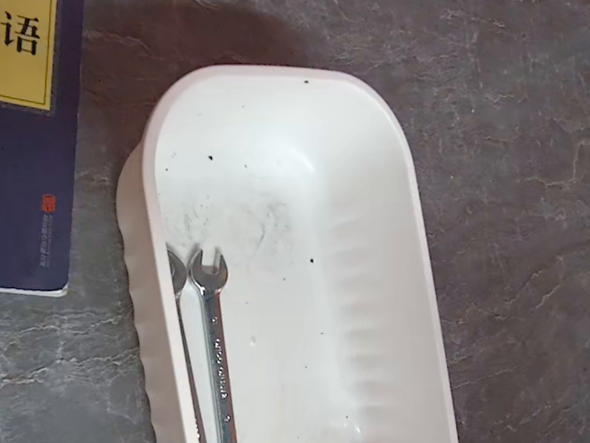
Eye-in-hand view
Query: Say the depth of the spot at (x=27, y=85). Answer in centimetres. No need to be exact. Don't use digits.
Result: Twenty-five centimetres
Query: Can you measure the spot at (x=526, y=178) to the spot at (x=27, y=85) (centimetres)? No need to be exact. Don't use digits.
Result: Forty-two centimetres
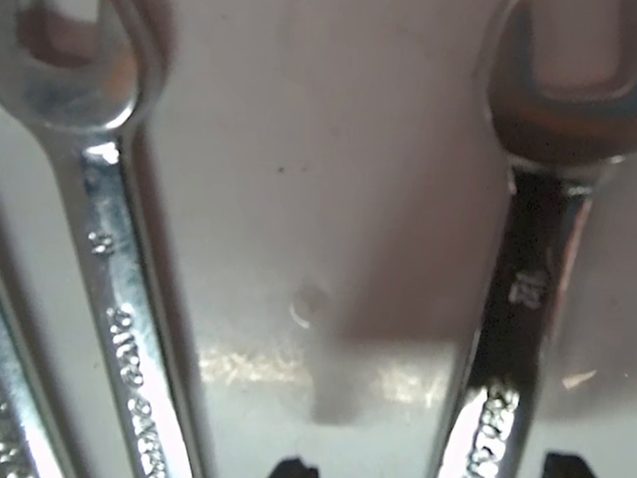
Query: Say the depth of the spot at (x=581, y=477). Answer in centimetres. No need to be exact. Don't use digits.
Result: Nine centimetres
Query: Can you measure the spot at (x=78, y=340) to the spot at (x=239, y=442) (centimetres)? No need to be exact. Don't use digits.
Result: Three centimetres
